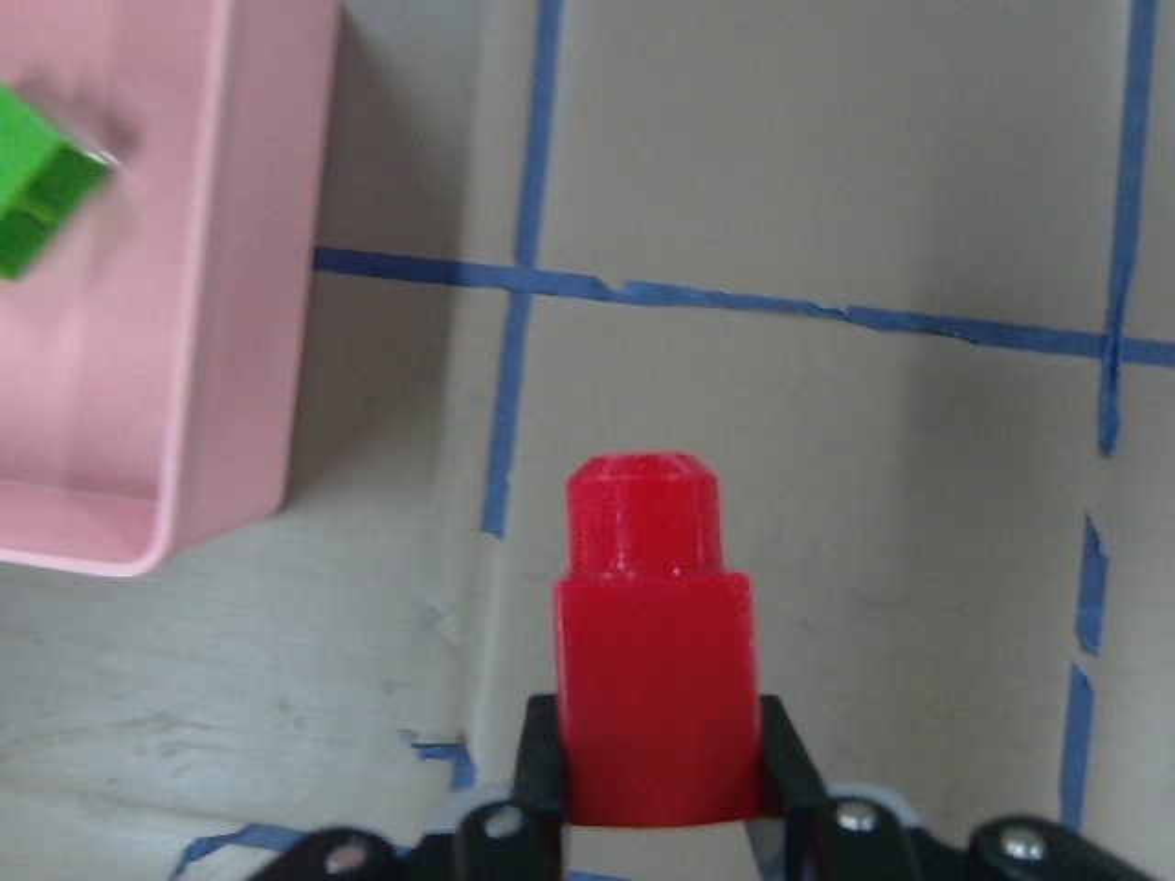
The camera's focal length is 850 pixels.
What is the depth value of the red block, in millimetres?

Depth: 139 mm.

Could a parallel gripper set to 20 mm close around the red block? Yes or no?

No.

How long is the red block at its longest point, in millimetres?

It's 62 mm long.

